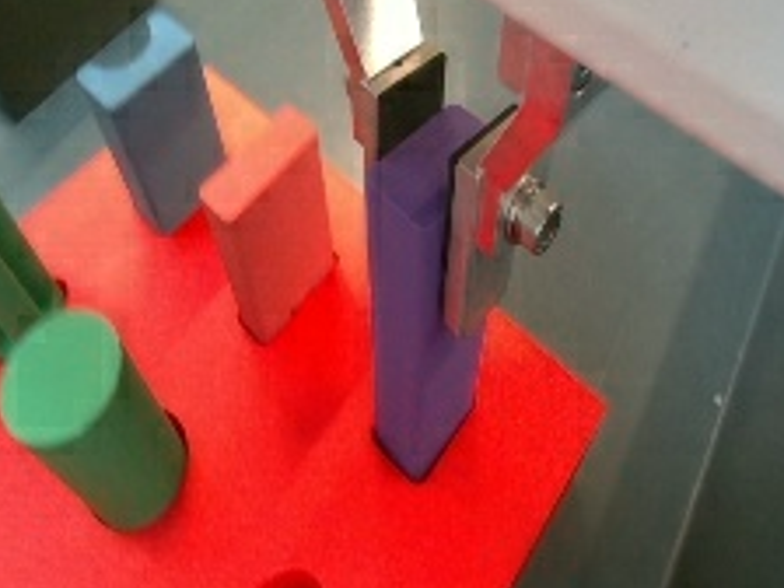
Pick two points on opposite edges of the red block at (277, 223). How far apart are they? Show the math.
Actual size: about 4.1 cm
Edge pixels: (217, 245), (326, 207)
Size in the image = sqrt((326 - 217)^2 + (245 - 207)^2) = 115 px
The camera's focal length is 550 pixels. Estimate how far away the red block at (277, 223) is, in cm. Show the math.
Distance from the camera = focal length * actual size / size in the image = 550 * 4.1 / 115 = 19.6 cm
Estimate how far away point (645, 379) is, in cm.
26.0
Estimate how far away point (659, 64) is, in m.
0.06
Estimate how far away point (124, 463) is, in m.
0.16
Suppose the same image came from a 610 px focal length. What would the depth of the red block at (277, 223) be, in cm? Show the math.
Distance from the camera = focal length * actual size / size in the image = 610 * 4.1 / 115 = 21.7 cm
